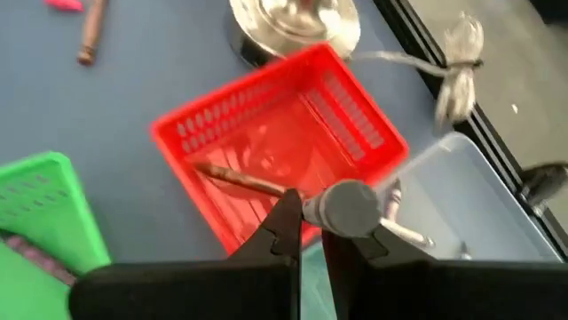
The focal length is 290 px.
**What's the camera depth reading for pixel (x=352, y=59) in cm? Use a full sentence.**
Along the camera's viewing axis, pixel (x=352, y=59) is 30.3 cm out.

**Okay, pixel (x=493, y=141) versus pixel (x=60, y=28): which one's closer to the camera? Use a full sentence.**
From the camera's viewpoint, the closer of pixel (x=493, y=141) and pixel (x=60, y=28) is pixel (x=60, y=28).

**Distance of pixel (x=244, y=118) from camera < 43 cm? Write 1 for yes and 0 for no.**
1

**Which has the larger distance to the camera, pixel (x=247, y=140) or pixel (x=67, y=171)? Use a full sentence.**
Comparing how far pixel (x=247, y=140) and pixel (x=67, y=171) are from the camera, the farther is pixel (x=247, y=140).

